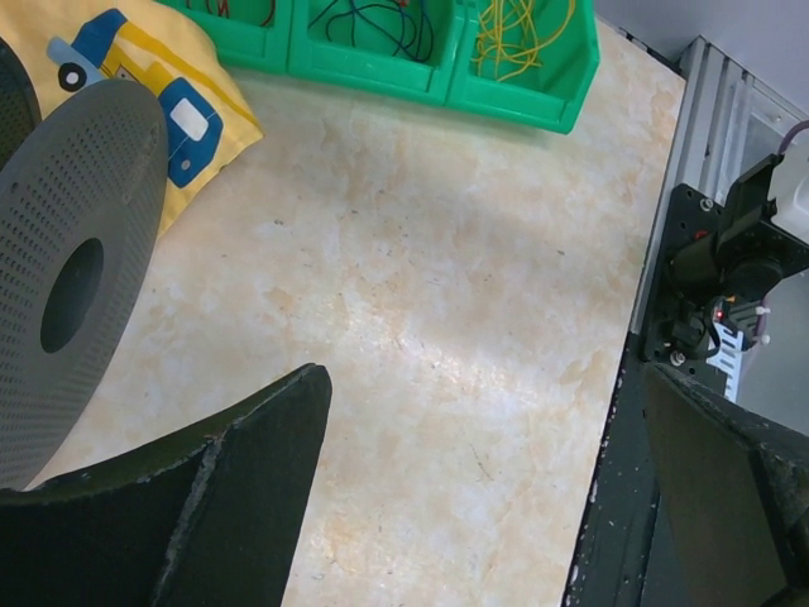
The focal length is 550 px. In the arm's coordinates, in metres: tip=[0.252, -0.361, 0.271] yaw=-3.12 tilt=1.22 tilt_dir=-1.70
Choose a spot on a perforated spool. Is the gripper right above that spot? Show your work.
Perforated spool: pixel (28, 316)
Going straight down, the gripper lands at: (347, 440)
Offset right in the picture ~ -0.143 m
Offset up in the picture ~ 0.032 m
Picture right, in the arm's axes = (cos(yaw), sin(yaw)) = (cos(-3.12), sin(-3.12)) = (-1.000, -0.022)
Picture up, in the arm's axes = (-sin(yaw), cos(yaw)) = (0.022, -1.000)
Move = offset right * picture right + offset up * picture up = -0.143 * (-1.000, -0.022) + 0.032 * (0.022, -1.000) = (0.144, -0.029) m
Target = tip + move = (0.252, -0.361) + (0.144, -0.029) = (0.396, -0.390) m
Distance to move = sqrt(0.144**2 + (-0.029)**2) = 0.147 m
Lined up (within 0.02 m)? 0.147 >= 0.02, so no
